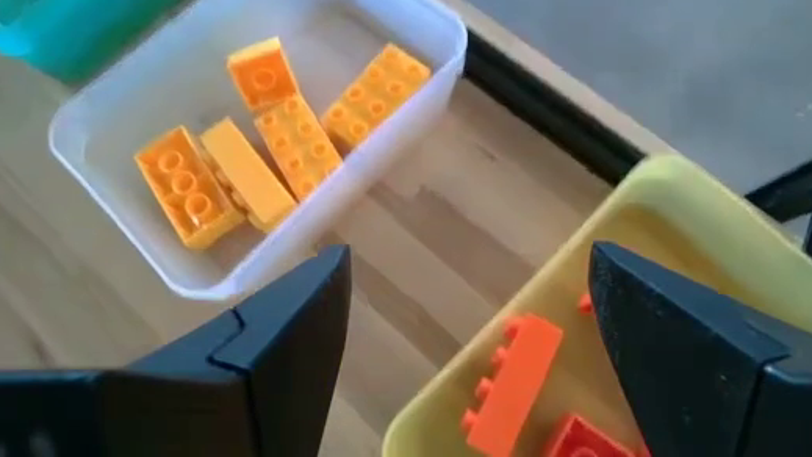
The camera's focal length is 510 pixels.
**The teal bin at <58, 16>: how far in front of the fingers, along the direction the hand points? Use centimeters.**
Roughly 20.2 cm

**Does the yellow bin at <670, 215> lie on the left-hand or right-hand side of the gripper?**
Right

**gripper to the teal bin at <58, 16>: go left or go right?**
Left

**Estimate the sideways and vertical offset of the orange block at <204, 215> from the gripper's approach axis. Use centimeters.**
Left: 13.2 cm, down: 6.0 cm

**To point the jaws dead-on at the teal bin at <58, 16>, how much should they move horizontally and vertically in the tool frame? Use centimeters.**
Left: 22.0 cm, up: 4.1 cm

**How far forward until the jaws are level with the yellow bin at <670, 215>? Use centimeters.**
Roughly 15.0 cm

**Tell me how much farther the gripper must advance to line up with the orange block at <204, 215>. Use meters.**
Roughly 0.153 m

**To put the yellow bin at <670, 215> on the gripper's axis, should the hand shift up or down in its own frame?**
Down

